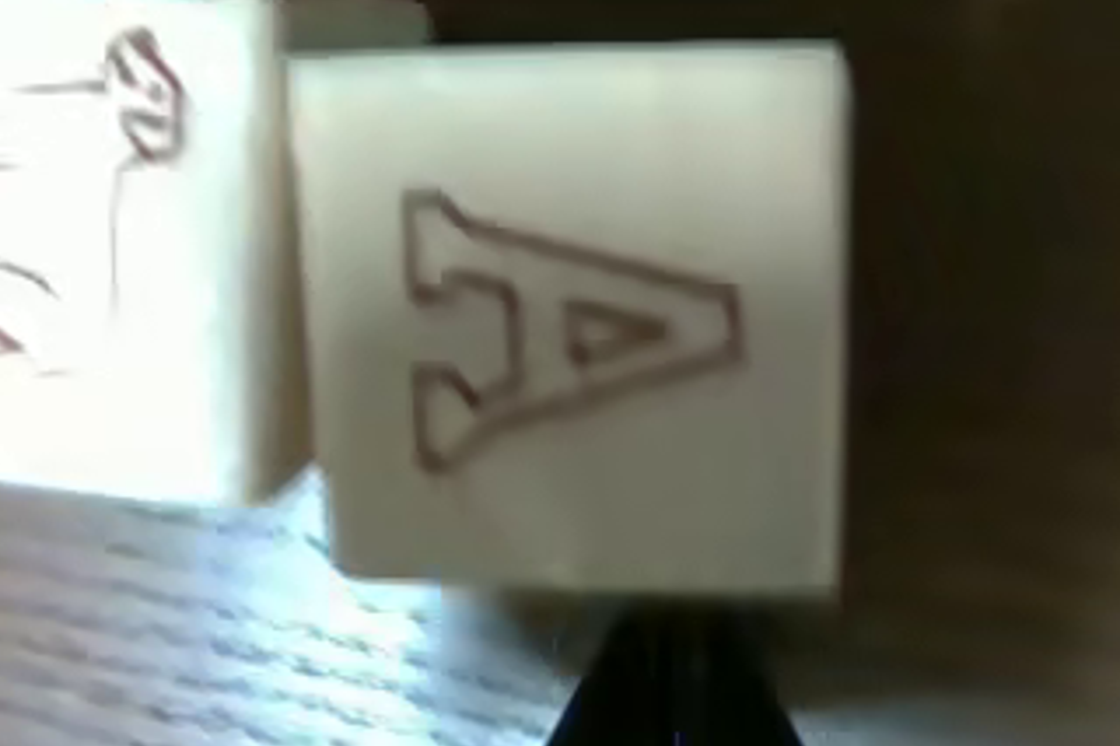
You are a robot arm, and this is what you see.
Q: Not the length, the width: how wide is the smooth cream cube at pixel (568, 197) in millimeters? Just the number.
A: 30
